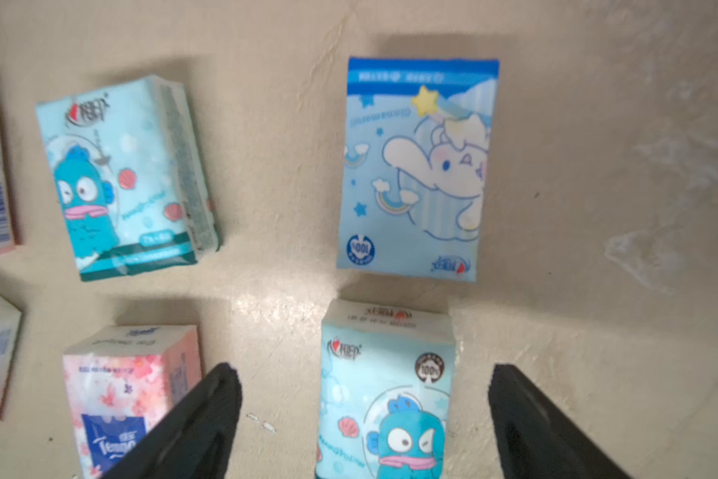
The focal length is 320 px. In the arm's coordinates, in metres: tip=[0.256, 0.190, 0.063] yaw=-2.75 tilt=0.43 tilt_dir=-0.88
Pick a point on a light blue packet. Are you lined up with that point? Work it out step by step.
Light blue packet: pixel (415, 165)
Going straight down, the gripper lands at: (376, 338)
Gap right in the image ≈ 0.013 m
Gap up in the image ≈ 0.062 m
Image right, in the arm's axes = (cos(yaw), sin(yaw)) = (cos(-2.75), sin(-2.75)) = (-0.924, -0.382)
Image up, in the arm's axes = (-sin(yaw), cos(yaw)) = (0.382, -0.924)
Move = gap right × image right + gap up × image up = 0.013 × (-0.924, -0.382) + 0.062 × (0.382, -0.924) = (0.012, -0.062) m
New position = tip + move = (0.256, 0.190) + (0.012, -0.062) = (0.268, 0.128) m
Length of the move = √(0.012² + (-0.062)²) = 0.063 m
Lined up (within 0.02 m)? 0.063 ≥ 0.02, so no
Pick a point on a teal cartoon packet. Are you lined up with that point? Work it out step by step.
Teal cartoon packet: pixel (385, 395)
Going straight down, the gripper lands at: (376, 338)
Gap right in the image ≈ 0.004 m
Gap up in the image ≈ -0.020 m
Image right, in the arm's axes = (cos(yaw), sin(yaw)) = (cos(-2.75), sin(-2.75)) = (-0.924, -0.382)
Image up, in the arm's axes = (-sin(yaw), cos(yaw)) = (0.382, -0.924)
Move = gap right × image right + gap up × image up = 0.004 × (-0.924, -0.382) + (-0.020) × (0.382, -0.924) = (-0.011, 0.017) m
New position = tip + move = (0.256, 0.190) + (-0.011, 0.017) = (0.245, 0.207) m
Length of the move = √((-0.011)² + 0.017²) = 0.02025 m
Lined up (within 0.02 m)? 0.02025 ≥ 0.02, so no
